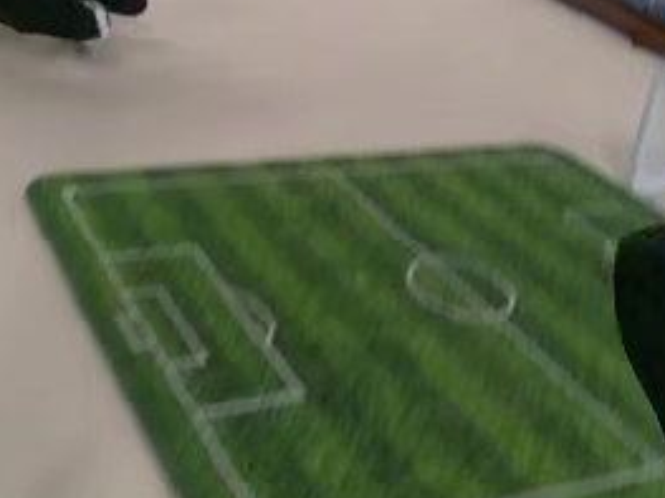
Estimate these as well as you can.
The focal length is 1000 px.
Q: Between the spot at (372, 448) and the spot at (403, 208), how far is it? I need it in m. Reply in plain English.
A: Roughly 0.144 meters in a straight line.
Q: What's the camera depth reading for the spot at (501, 11)? I need it in m. Reply in plain English.
A: 0.692 meters, roughly.
Q: i need the depth for the spot at (372, 448)
I need it in m. Reply in plain English.
A: It's 0.249 meters away.
Q: How far into the scene is the spot at (549, 438), counting from the camera? I need it in m. Reply in plain English.
A: It's roughly 0.264 meters from the lens.
